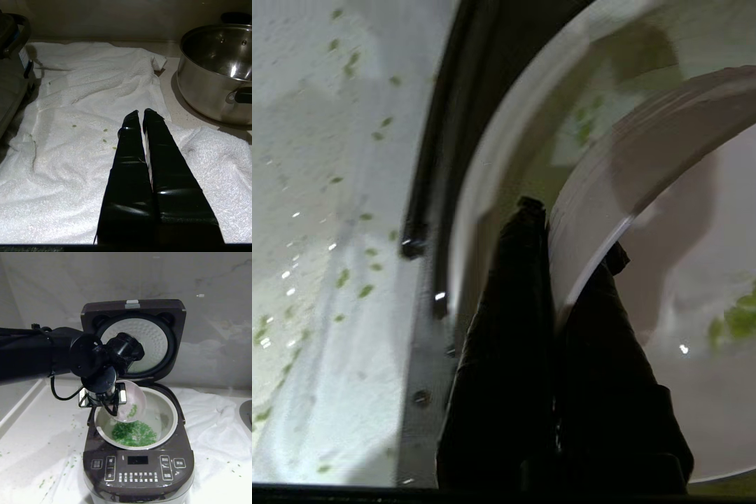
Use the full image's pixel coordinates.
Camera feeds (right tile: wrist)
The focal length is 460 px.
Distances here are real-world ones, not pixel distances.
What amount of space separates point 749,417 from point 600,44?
14.5 centimetres

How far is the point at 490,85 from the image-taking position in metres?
0.18

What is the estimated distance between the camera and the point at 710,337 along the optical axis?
15.9cm

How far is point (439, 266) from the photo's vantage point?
19.3 centimetres

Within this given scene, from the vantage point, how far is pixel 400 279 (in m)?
0.32

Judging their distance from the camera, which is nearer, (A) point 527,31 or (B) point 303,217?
(A) point 527,31

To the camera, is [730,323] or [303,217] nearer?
[730,323]

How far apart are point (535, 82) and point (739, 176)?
81 mm

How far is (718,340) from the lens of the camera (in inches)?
6.25

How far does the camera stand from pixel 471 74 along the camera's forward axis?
0.18m

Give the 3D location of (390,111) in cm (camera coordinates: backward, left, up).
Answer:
(-29.0, 7.2, 8.9)

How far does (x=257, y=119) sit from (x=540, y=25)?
193 mm

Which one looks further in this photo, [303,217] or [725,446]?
[303,217]

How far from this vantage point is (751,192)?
0.456 feet

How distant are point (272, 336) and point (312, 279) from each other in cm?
4.8

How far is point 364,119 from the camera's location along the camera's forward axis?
0.29 meters

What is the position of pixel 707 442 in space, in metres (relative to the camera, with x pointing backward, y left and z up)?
(-0.155, -0.069, -0.065)

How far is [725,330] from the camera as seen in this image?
15.8 cm

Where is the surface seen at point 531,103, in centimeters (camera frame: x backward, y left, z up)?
(-17.8, -1.0, 5.8)

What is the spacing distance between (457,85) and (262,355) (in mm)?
239

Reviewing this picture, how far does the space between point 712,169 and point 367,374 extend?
11.23 inches
